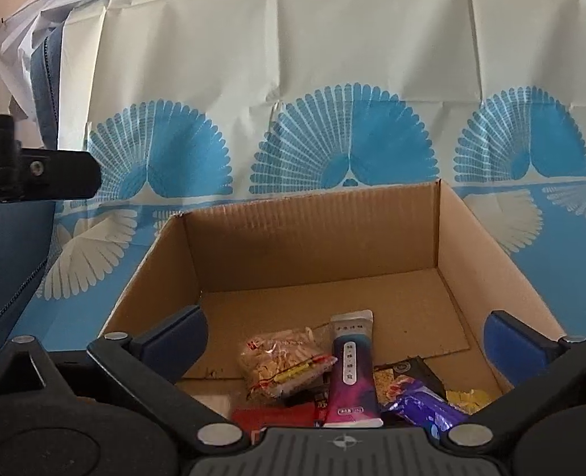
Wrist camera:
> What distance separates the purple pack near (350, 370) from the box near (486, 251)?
approximately 13.9 centimeters
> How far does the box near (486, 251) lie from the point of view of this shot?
approximately 30.2 centimeters
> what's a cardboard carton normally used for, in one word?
storage
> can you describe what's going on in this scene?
an open cardboard box sits in front of the gripper with a handful of colorful packaged items inside. behind it hangs a white and blue fabric with a fan-shaped pattern. the gripper's dark fingers reach in from the bottom corners.
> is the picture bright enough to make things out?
yes, it's lit well enough to see things clearly, though the fine print is a bit soft.
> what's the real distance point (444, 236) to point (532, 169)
approximately 32.4 centimeters
